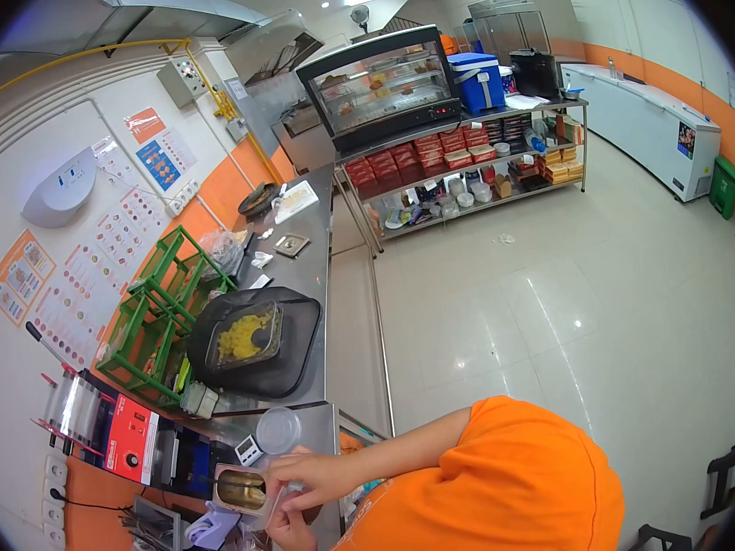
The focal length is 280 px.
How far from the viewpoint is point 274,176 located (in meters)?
2.28

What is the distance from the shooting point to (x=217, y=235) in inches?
45.77

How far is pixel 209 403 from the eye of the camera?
27.42 inches

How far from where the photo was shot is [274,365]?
2.667ft

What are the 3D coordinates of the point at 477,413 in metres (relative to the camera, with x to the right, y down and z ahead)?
(0.147, 0.179, 0.318)

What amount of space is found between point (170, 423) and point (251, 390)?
0.29 meters

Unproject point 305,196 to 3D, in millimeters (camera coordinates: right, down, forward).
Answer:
(-313, -404, 1379)

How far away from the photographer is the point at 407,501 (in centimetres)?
20.8

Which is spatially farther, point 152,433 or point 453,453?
point 152,433

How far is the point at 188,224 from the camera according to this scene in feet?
4.19

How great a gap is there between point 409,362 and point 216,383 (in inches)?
41.88

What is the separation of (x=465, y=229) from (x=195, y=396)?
6.456 ft

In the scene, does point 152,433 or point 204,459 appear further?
point 204,459

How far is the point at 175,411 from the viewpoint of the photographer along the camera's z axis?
0.77 meters

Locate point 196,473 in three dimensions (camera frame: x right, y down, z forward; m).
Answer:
(-0.491, 0.568, 0.547)

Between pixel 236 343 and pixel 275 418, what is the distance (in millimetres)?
301

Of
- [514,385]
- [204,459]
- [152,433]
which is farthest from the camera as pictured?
[514,385]

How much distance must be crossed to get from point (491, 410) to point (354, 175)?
6.407 feet

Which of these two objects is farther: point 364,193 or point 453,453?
point 364,193

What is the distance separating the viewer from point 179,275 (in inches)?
40.00

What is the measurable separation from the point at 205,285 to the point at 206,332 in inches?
13.50

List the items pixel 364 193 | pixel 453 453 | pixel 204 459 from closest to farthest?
pixel 453 453, pixel 204 459, pixel 364 193

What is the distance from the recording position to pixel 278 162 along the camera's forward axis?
2.36m
